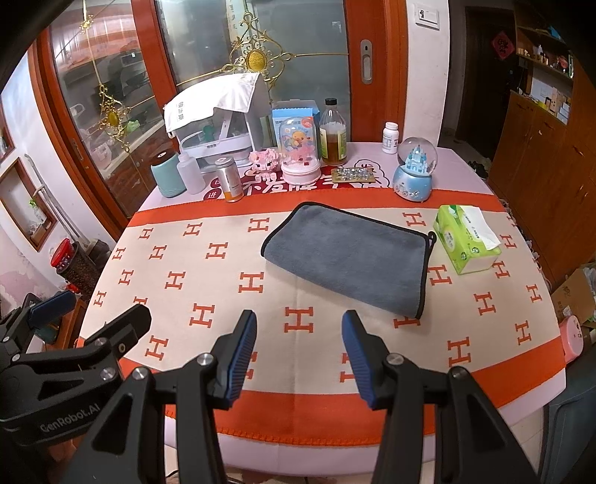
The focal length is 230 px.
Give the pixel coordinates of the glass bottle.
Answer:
(333, 133)

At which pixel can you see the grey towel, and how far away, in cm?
[349,260], 40.1 cm

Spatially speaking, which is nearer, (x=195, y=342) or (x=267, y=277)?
(x=195, y=342)

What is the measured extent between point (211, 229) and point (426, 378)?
0.520 metres

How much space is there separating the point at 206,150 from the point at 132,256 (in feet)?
1.253

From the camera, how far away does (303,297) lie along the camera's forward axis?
0.377 meters

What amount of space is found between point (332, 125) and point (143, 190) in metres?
1.028

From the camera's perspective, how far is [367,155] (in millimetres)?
657

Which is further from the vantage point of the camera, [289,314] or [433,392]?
[289,314]

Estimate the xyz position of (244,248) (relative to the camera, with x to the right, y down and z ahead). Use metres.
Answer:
(-0.111, -0.015, 0.460)

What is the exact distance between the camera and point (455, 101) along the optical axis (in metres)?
2.063

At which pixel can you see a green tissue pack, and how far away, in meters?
(467, 238), 0.336 meters

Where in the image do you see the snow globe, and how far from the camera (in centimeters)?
[414,173], 44.7 centimeters

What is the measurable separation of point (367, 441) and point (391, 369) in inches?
10.27

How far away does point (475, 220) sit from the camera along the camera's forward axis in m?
0.351

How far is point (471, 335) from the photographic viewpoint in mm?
287

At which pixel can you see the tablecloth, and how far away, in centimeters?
(336, 402), 26.6 centimeters

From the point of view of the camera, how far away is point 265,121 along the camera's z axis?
0.677m

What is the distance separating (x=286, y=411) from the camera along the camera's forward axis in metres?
0.264

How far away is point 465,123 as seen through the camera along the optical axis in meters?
2.177

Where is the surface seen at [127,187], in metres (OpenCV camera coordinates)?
(-0.953, -0.377, 0.962)

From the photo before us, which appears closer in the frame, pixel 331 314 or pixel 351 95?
pixel 331 314
